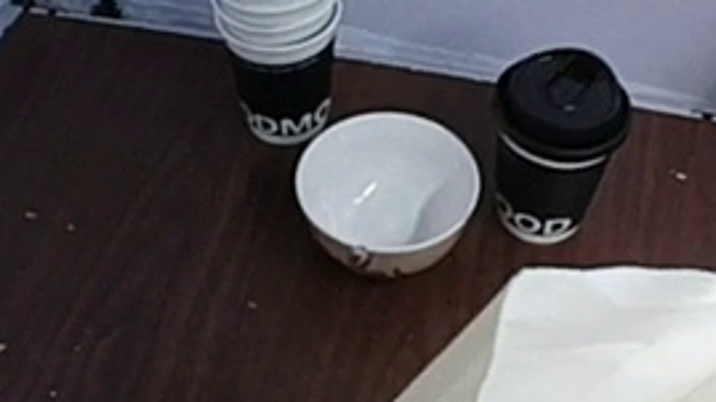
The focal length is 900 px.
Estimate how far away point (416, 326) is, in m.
0.570
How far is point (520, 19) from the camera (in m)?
0.752
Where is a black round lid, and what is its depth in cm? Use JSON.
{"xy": [562, 102], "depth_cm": 54.0}
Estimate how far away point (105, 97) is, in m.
0.714
